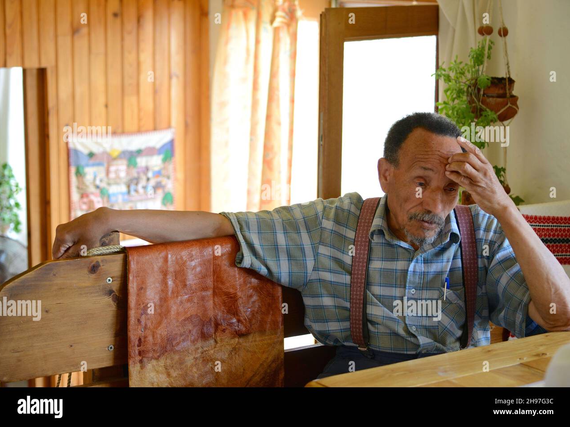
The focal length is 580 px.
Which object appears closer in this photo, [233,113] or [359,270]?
[359,270]

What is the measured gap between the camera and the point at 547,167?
2370 millimetres

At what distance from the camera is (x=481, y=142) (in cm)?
249

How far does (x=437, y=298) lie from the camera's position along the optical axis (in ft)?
5.11

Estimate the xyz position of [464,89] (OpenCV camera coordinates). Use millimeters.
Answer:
(777, -538, 2533)

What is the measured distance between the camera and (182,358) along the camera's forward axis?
53.8 inches

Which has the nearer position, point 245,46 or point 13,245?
point 13,245

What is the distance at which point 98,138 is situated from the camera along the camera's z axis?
3.52m

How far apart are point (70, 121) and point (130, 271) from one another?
2.42 m

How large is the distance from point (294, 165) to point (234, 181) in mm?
414

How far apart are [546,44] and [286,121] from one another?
5.69 feet

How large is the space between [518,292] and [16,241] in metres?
2.68

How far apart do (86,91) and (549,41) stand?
250 cm

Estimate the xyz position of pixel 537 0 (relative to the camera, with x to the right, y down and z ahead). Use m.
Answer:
(1.02, -0.87, 2.37)

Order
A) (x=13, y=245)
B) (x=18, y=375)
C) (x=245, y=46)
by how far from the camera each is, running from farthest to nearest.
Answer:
(x=245, y=46) > (x=13, y=245) > (x=18, y=375)

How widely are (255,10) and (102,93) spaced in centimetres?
109

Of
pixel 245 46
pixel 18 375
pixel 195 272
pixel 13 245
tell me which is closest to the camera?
pixel 18 375

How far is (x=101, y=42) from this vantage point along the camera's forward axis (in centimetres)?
350

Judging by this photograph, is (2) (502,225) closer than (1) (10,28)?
Yes

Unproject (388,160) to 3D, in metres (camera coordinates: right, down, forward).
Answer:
(0.29, -0.15, 1.63)

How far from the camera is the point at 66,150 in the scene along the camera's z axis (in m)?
3.42

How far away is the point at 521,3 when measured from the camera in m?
2.45

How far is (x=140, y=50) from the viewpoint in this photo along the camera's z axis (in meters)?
3.67
